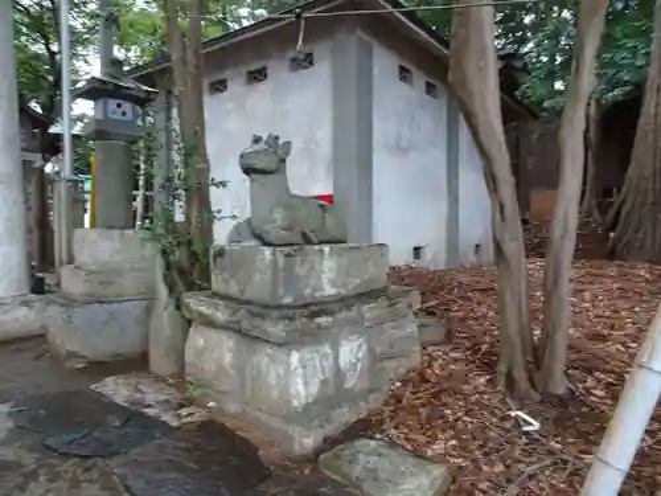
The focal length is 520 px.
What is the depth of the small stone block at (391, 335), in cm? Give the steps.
Edge pixels: (371, 342), (418, 334)
Actual size: about 31.2 cm
Size in pixels = sqrt((418 - 371)^2 + (342 - 334)^2) = 48 px
Distance from the camera = focal length * actual size / size in pixels = 520 * 31.2 / 48 = 338.0 cm
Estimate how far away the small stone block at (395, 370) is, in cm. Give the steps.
Edge pixels: (376, 375), (419, 365)
Actual size: about 28.8 cm
Size in pixels = sqrt((419 - 376)^2 + (375 - 365)^2) = 44 px
Distance from the camera = focal length * actual size / size in pixels = 520 * 28.8 / 44 = 340.4 cm
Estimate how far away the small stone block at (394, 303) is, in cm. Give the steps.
Edge pixels: (361, 312), (420, 295)
Actual size: about 39.6 cm
Size in pixels = sqrt((420 - 361)^2 + (312 - 295)^2) = 61 px
Distance from the camera = focal length * actual size / size in pixels = 520 * 39.6 / 61 = 337.6 cm
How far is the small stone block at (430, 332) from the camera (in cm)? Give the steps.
Edge pixels: (418, 329), (447, 329)
Actual size: about 22.3 cm
Size in pixels = 447 - 418 = 29 px
Distance from the camera = focal length * actual size / size in pixels = 520 * 22.3 / 29 = 399.9 cm
